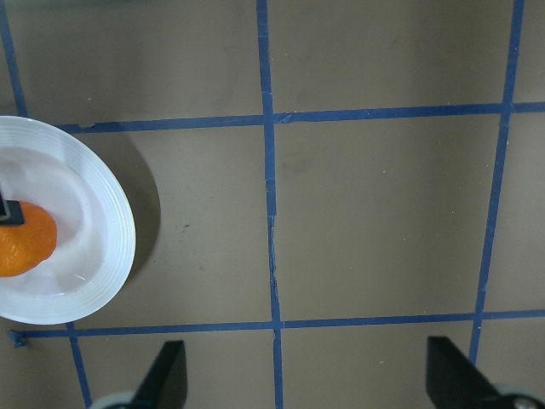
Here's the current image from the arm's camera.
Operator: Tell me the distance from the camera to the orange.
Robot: Estimated at 14.6 inches.
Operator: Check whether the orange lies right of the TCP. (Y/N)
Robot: N
